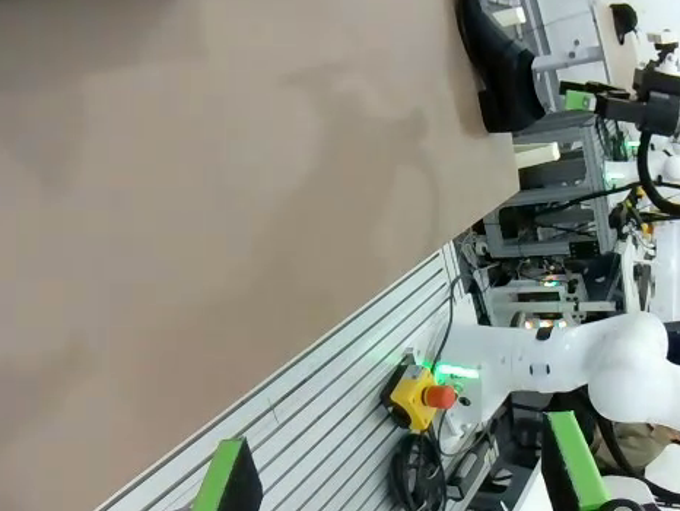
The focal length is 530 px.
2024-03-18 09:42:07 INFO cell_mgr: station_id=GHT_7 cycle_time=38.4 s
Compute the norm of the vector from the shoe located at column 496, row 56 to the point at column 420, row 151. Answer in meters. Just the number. 0.249
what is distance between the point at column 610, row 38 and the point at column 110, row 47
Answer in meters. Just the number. 2.491
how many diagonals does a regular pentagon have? A regular pentagon has five diagonals.
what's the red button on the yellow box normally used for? Emergency stopping the machine
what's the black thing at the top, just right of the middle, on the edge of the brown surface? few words A black shoe
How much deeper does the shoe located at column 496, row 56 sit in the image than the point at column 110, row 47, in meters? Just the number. 0.430
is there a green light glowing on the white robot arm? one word Yes
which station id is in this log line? The station id is GHT_7.
